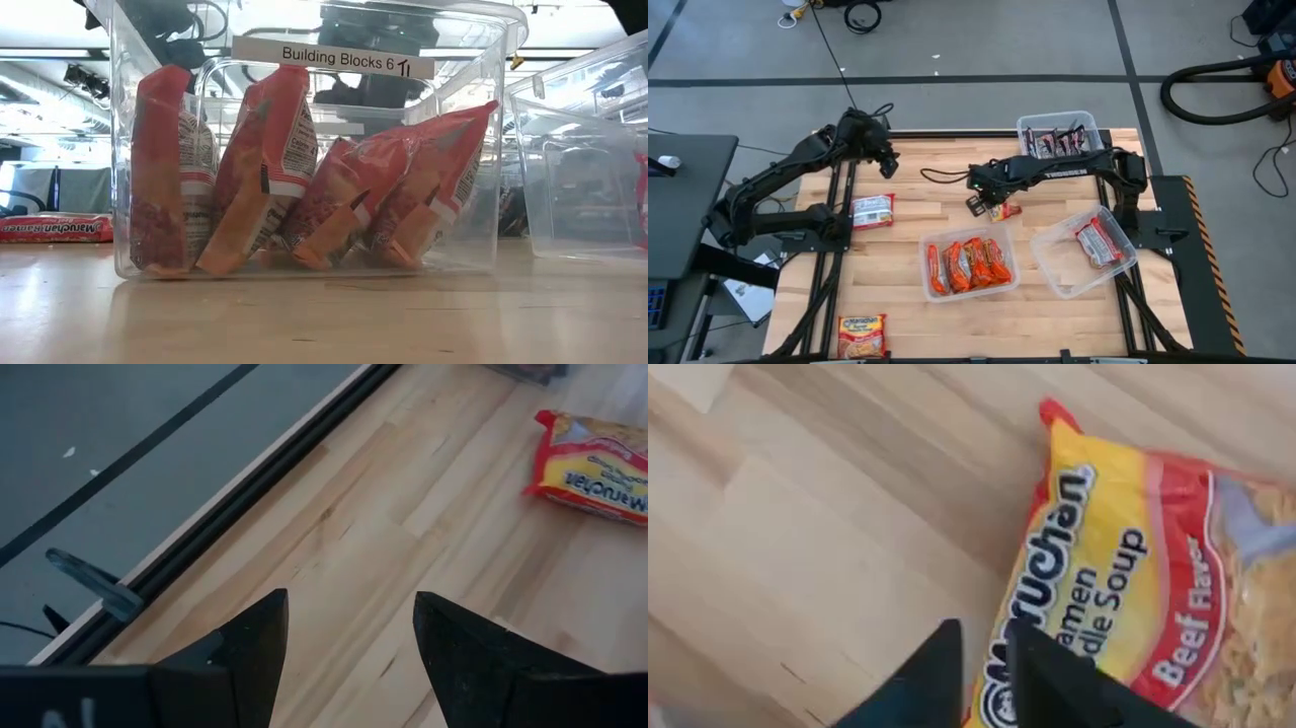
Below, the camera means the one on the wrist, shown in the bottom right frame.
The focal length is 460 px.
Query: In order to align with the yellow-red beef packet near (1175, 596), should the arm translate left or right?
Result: right
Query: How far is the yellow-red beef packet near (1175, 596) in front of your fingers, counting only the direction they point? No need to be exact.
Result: approximately 0.04 meters
